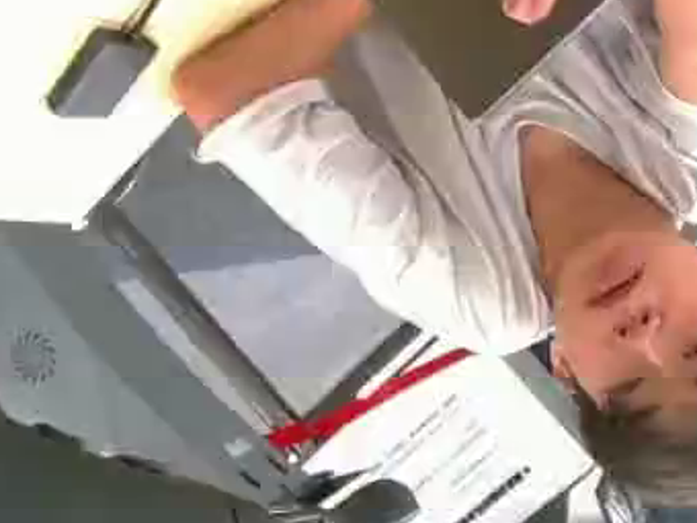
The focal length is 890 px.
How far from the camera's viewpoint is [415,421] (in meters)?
7.678

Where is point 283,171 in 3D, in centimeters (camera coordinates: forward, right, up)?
(72.0, -4.6, 7.0)

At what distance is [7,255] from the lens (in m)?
1.731

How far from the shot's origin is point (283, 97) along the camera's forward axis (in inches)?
28.48

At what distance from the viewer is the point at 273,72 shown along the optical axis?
735 mm

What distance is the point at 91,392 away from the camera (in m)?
1.608

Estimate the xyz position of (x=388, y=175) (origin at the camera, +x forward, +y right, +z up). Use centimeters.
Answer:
(70.9, 3.4, 6.7)

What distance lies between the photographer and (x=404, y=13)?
0.469 m

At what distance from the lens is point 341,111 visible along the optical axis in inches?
28.74

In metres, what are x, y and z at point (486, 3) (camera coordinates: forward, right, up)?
(0.444, 0.070, 0.128)

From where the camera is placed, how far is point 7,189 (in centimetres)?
72.2

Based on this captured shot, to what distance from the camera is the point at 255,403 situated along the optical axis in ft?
7.261
